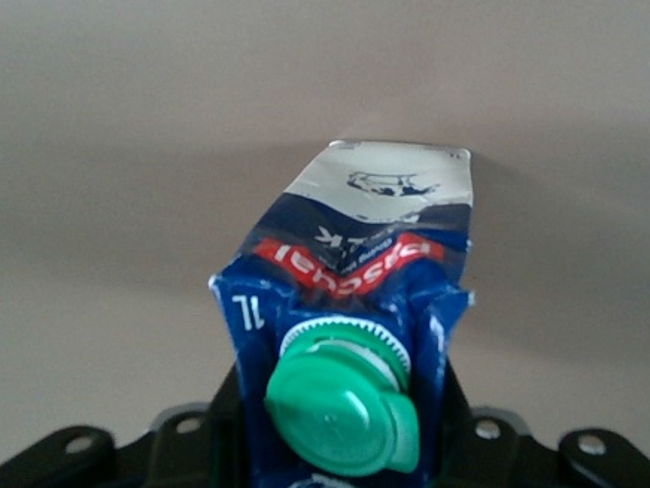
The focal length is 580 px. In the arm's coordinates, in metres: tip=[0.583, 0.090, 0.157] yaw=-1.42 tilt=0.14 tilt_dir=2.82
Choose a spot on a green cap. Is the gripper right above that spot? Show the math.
Green cap: at (343, 412)
Spot straight below the gripper: (350, 381)
Offset right in the picture ~ 0.003 m
Offset up in the picture ~ 0.017 m, after correcting for the viewing angle (in raw pixels, the point is below the landing spot)
Picture right, in the arm's axes = (cos(yaw), sin(yaw)) = (cos(-1.42), sin(-1.42)) = (0.150, -0.989)
Picture up, in the arm's axes = (-sin(yaw), cos(yaw)) = (0.989, 0.150)
Move = offset right * picture right + offset up * picture up = 0.003 * (0.150, -0.989) + 0.017 * (0.989, 0.150) = (0.017, 0.000) m
New position = tip + move = (0.583, 0.090) + (0.017, 0.000) = (0.600, 0.090) m
Distance to move = sqrt(0.017**2 + 0.000**2) = 0.017 m
Lined up (within 0.02 m)? 0.017 < 0.02, so yes
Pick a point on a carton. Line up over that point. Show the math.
Carton: at (357, 305)
Spot straight below the gripper: (350, 381)
Offset right in the picture ~ 0.004 m
Offset up in the picture ~ 0.033 m
Picture right, in the arm's axes = (cos(yaw), sin(yaw)) = (cos(-1.42), sin(-1.42)) = (0.150, -0.989)
Picture up, in the arm's axes = (-sin(yaw), cos(yaw)) = (0.989, 0.150)
Move = offset right * picture right + offset up * picture up = 0.004 * (0.150, -0.989) + 0.033 * (0.989, 0.150) = (0.033, 0.001) m
New position = tip + move = (0.583, 0.090) + (0.033, 0.001) = (0.616, 0.091) m
Distance to move = sqrt(0.033**2 + 0.001**2) = 0.033 m
Already lined up (within 0.02 m)? 0.033 >= 0.02, so no
